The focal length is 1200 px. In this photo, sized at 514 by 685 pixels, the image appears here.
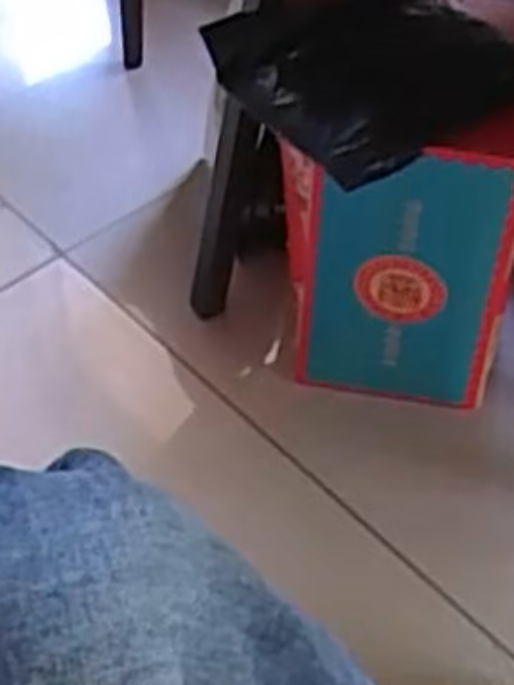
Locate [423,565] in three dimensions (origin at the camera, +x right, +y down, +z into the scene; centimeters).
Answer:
(13.1, 17.3, 95.1)

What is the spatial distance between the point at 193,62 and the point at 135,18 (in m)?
0.115

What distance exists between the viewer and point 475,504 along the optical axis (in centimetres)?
97.1

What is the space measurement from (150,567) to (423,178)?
1.629 ft

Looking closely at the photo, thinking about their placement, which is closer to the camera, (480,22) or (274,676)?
(274,676)

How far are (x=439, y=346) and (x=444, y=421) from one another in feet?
0.270

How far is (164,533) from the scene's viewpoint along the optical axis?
41.3 cm

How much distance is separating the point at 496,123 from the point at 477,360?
0.233m

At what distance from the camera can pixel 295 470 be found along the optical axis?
3.289 feet

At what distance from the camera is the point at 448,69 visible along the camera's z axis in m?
0.853

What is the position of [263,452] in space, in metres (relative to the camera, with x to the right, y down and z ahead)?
(0.006, 0.090, 1.015)

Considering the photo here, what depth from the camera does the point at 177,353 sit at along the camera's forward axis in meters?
1.096

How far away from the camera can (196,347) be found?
110.4 centimetres

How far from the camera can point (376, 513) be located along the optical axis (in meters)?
0.975

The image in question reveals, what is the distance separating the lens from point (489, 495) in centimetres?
97.4

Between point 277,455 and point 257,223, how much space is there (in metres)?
0.231

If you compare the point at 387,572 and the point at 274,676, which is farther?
the point at 387,572

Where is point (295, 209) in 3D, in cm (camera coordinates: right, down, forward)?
(3.1, -10.5, 93.9)

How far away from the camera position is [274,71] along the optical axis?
2.821ft

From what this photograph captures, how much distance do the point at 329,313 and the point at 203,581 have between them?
1.904 feet
